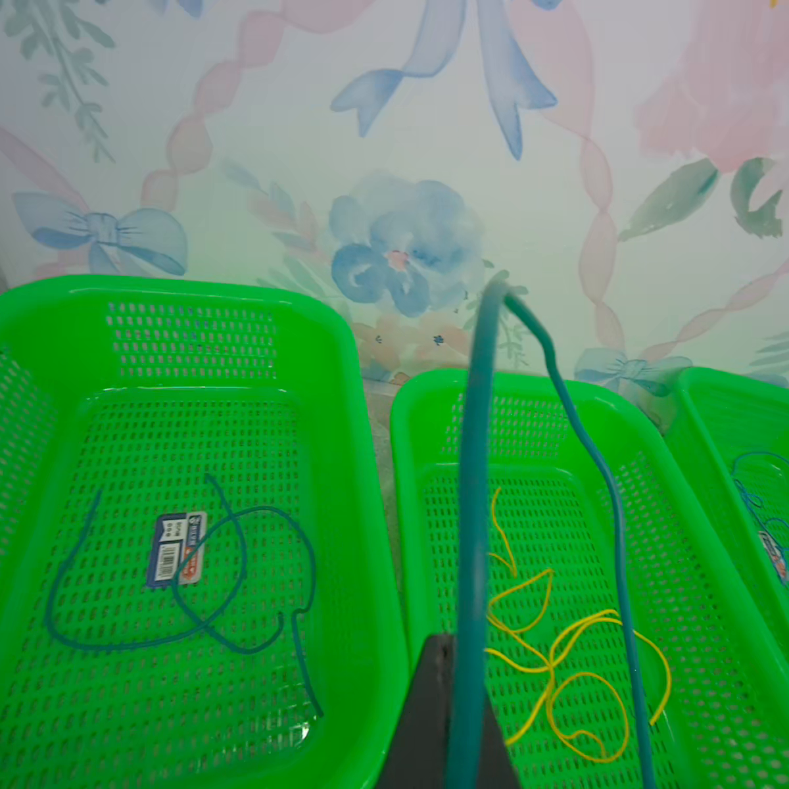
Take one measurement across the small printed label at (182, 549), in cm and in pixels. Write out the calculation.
True size ~ 3.8 cm
Opposite edges: (152, 547), (203, 551)
Apparent size = sqrt((203 - 152)**2 + (551 - 547)**2) = 51 px
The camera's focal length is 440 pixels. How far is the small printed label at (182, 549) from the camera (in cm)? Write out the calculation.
Depth = focal length * true size / apparent size = 440 * 3.8 / 51 = 32.8 cm
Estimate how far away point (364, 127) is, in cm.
35.7
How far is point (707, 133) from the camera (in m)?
0.365
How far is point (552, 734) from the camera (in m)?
0.321
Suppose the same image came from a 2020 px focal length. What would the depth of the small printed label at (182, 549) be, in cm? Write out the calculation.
Depth = focal length * true size / apparent size = 2020 * 3.8 / 51 = 150.5 cm
